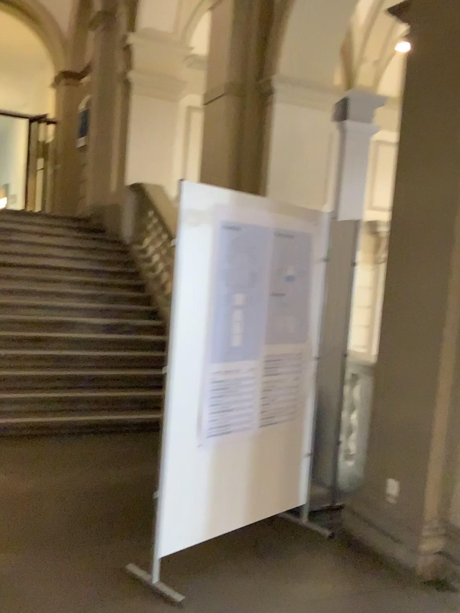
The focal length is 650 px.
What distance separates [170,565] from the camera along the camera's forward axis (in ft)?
10.7

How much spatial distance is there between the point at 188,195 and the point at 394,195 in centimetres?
136

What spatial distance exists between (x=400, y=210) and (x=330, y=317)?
0.84 metres

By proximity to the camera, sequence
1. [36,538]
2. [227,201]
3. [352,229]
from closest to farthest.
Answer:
[227,201] < [36,538] < [352,229]

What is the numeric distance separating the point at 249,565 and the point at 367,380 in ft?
5.22

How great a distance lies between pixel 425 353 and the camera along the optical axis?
3.49 m

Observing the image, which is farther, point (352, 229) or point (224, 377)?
point (352, 229)

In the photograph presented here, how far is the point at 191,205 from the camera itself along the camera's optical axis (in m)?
3.06

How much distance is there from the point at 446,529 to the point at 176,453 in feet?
4.87

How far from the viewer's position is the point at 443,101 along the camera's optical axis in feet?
11.4

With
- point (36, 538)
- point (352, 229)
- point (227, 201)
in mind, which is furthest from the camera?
point (352, 229)

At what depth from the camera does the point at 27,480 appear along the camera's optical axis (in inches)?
171

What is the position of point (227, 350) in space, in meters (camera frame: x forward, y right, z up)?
(3.32, -0.01, -0.23)

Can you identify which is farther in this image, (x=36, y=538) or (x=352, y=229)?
(x=352, y=229)

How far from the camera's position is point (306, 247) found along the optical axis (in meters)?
3.75

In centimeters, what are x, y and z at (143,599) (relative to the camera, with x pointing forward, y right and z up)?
(293, -40, -134)

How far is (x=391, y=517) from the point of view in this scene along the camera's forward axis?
3.58 meters

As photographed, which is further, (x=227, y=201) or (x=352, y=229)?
(x=352, y=229)

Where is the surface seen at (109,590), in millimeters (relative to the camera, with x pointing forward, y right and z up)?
(2988, -565, -1329)

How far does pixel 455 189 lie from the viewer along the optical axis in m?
3.33

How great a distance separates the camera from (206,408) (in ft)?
10.6

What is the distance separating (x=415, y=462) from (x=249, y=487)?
0.92 meters

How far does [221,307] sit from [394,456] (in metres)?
1.32
